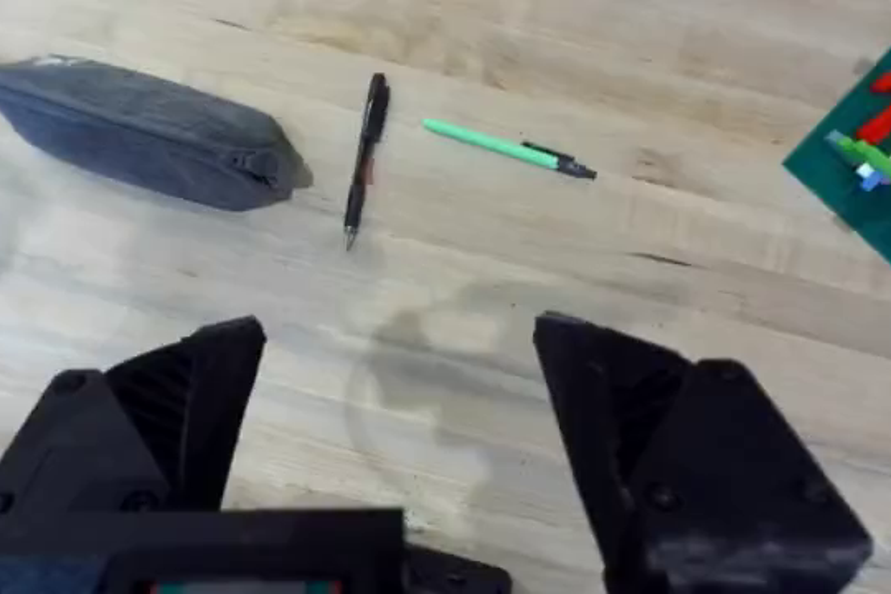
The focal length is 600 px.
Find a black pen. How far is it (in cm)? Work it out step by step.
Location: (378, 98)
Opposite edges: (346, 249), (383, 75)
Size in the image = √((383 - 346)² + (249 - 75)²) = 178 px
True size ≈ 14.5 cm
Depth = focal length · true size / size in the image = 600 · 14.5 / 178 = 48.9 cm
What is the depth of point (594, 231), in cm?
49.1
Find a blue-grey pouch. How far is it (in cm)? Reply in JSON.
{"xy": [169, 139], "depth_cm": 41.8}
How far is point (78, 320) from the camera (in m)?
0.506
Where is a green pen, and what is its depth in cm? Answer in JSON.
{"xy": [532, 154], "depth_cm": 48.6}
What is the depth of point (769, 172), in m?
0.487
